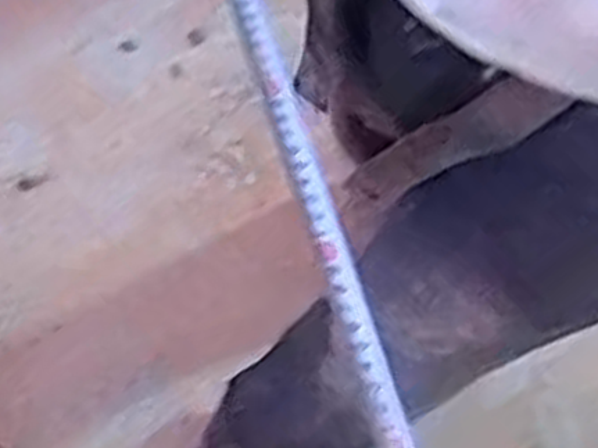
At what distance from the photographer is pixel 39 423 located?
1215 mm

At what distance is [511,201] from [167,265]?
70.5cm

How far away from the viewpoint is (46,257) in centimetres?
129.2

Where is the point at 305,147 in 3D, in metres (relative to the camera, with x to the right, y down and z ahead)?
(0.003, -0.038, 0.543)

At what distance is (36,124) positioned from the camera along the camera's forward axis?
1.34 meters

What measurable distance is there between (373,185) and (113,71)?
2.444 ft

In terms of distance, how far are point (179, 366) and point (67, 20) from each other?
484 millimetres

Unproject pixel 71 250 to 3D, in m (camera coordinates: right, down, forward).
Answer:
(-0.277, 0.032, 1.299)

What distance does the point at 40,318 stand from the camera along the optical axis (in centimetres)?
126.2

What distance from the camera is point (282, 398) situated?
108.4cm

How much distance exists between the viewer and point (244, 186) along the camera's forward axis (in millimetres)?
1336

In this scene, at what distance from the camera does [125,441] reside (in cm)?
123.2

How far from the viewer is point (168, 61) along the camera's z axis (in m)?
1.40

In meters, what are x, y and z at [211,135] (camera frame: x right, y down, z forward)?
(-0.110, -0.112, 1.365)

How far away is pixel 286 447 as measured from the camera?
1079 mm

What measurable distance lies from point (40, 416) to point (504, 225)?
72.8 centimetres
